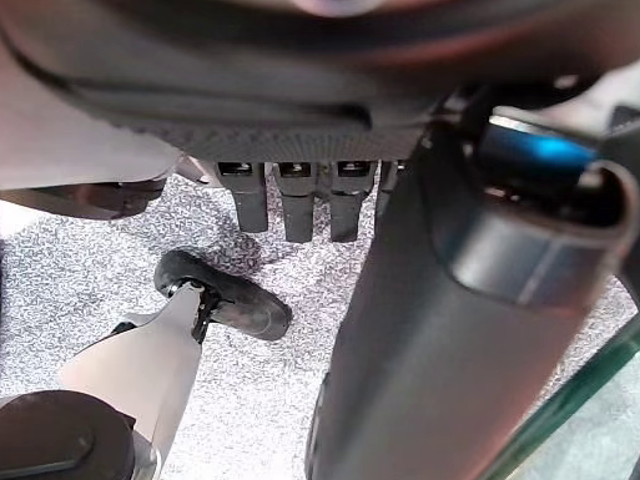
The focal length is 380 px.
Query: I'd like the distance from the camera to the point at (374, 337). Measure in millimeters. No need to be exact. Leave out the unit.
Result: 57
Query: In this picture, how far from the camera is the point at (436, 339) (millimeters)? No need to be exact. Leave out the unit.
Result: 49
Query: Could you estimate how far the point at (96, 244) is from the camera (millimeters)? No need to be exact. Leave out the unit.
Result: 544
Query: How far is the point at (374, 337) to the point at (533, 207) (millimeters)? No need to be exact. Leave out the unit.
Result: 28
Query: how far away is the point at (298, 129) from the camera in this shot
Measure in millimeters. No need to be exact. Leave out the unit.
Result: 64
Query: Between the point at (436, 339) and the point at (96, 244), what's the distance (millimeters)? No need to be exact. Leave out the unit.
Result: 599
